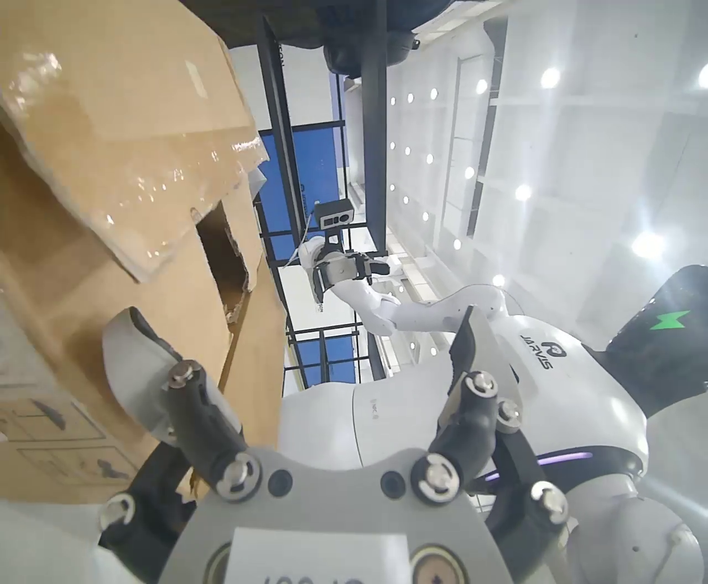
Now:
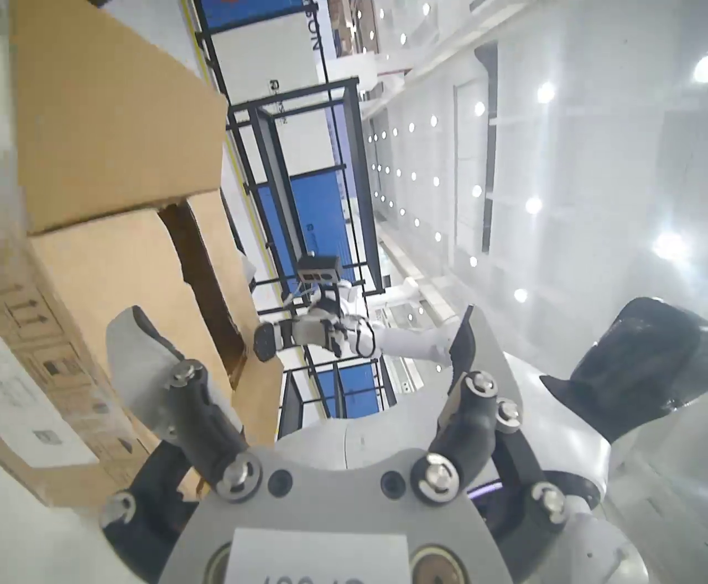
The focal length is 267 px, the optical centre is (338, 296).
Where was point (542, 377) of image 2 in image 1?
[581, 344]
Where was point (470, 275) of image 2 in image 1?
[453, 258]
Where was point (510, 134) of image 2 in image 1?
[509, 116]
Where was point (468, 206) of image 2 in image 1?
[459, 187]
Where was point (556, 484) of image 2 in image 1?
[606, 459]
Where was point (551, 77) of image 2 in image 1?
[557, 62]
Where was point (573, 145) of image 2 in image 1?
[569, 135]
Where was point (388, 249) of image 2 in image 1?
hidden
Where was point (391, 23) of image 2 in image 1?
out of view
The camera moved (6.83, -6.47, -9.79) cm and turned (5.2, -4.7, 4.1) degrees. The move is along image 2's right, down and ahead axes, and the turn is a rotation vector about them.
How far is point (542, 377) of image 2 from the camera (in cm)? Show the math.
Match in image 1: (581, 344)
Lens distortion: too large to triangulate
Depth ≈ 48.3 cm
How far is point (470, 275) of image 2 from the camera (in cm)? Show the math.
Match in image 1: (453, 258)
Lens distortion: small
Without the rotation = (453, 258) rotated by (-5.2, 4.7, -4.1) degrees = (476, 272)
Disparity in x = 476 - 470 = 6 px, too small to triangulate
Depth ≈ 622.9 cm
